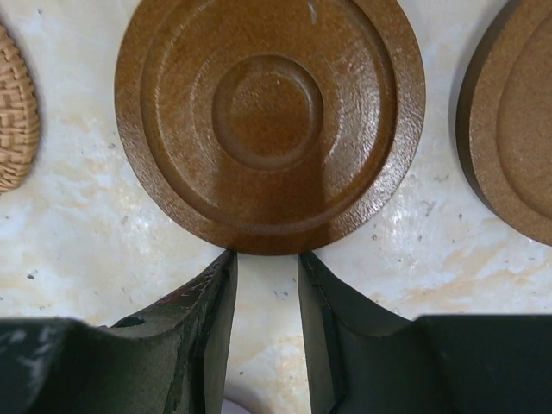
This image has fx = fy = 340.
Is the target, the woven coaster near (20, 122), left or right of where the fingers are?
left
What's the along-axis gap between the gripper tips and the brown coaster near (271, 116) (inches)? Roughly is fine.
1 inch
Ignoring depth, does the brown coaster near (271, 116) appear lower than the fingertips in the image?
no
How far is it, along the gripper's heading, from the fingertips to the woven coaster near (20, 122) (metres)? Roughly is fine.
0.03 metres
